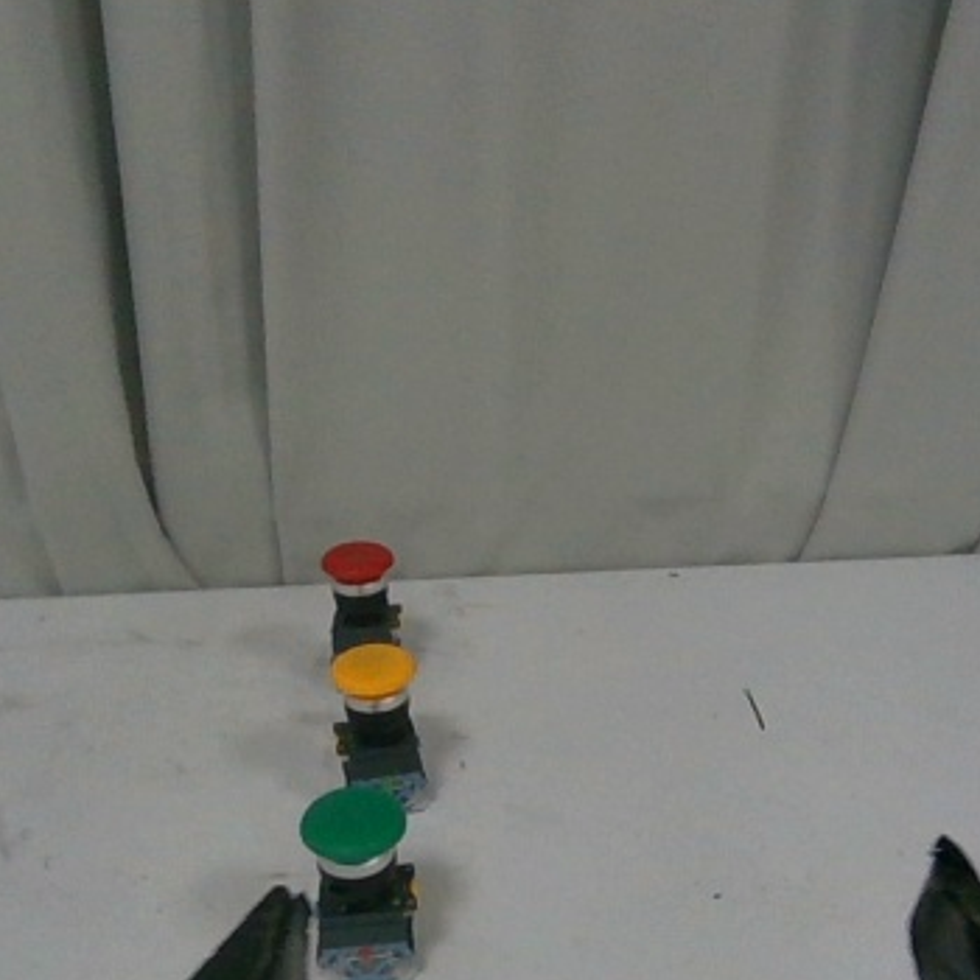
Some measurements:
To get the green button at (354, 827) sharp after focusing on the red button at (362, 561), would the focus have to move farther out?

No

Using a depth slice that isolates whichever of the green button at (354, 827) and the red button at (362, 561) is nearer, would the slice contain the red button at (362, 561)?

No

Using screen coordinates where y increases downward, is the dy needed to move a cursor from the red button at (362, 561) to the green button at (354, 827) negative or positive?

Positive

